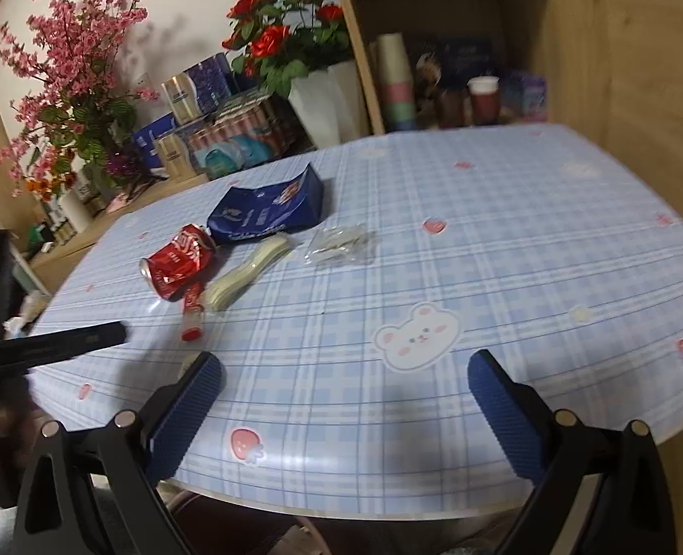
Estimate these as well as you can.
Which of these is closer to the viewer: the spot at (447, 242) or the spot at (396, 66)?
The spot at (447, 242)
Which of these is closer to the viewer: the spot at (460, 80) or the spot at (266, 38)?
The spot at (266, 38)
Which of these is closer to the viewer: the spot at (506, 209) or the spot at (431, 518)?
The spot at (431, 518)
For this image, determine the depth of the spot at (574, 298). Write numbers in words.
Eight inches
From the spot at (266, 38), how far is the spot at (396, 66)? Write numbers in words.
Ten inches
